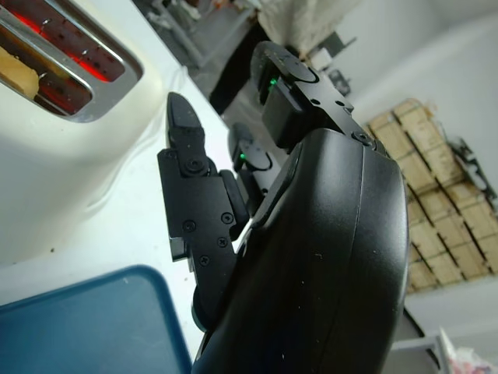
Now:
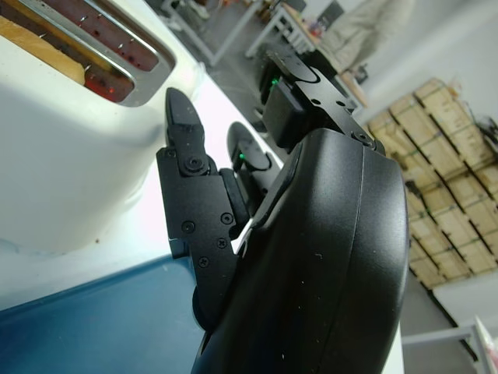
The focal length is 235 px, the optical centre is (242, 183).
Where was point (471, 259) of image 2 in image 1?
[439, 271]
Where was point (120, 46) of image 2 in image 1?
[85, 52]
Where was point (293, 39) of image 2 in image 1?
hidden
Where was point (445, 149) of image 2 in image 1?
[418, 166]
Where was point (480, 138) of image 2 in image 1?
[451, 157]
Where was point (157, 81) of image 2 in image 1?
[119, 92]
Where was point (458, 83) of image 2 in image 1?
[434, 104]
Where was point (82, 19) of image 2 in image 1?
[45, 21]
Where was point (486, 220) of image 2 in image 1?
[453, 234]
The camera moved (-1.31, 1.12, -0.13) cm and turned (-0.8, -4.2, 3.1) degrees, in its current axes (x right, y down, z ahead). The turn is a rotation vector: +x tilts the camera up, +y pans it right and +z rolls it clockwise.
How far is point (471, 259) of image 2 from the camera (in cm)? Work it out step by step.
Match in image 1: (439, 271)
Lens distortion: too large to triangulate
Estimated depth ≈ 240.2 cm
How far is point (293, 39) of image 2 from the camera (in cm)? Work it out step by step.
Match in image 1: hidden, so can't triangulate
Estimated depth ≈ 247.9 cm
